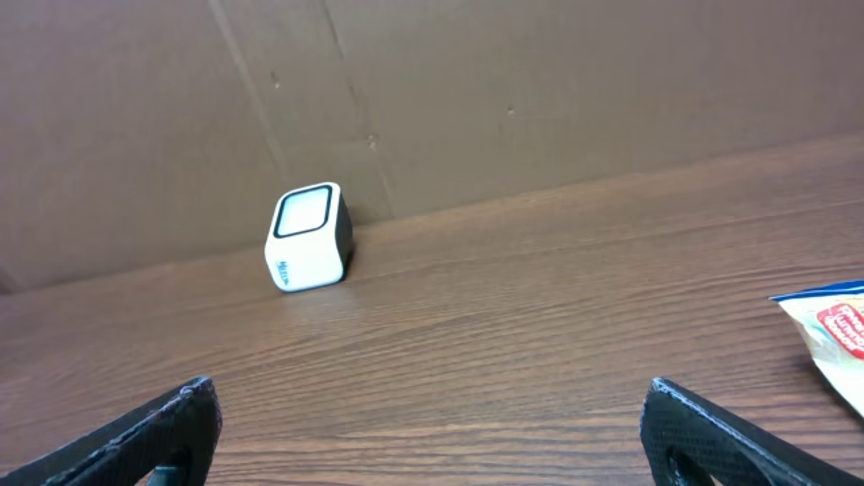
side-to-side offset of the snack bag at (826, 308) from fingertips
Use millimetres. Right 222 millimetres.
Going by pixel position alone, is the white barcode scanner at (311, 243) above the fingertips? Yep.
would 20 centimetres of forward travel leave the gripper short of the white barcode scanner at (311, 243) Yep.
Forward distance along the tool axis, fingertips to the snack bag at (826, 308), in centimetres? 13.5 centimetres.
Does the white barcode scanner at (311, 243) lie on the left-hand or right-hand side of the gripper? Left.
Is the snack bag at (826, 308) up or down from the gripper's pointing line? Down.
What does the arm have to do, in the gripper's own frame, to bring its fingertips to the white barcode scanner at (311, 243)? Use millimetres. Left 137 millimetres, down 140 millimetres and forward 384 millimetres.
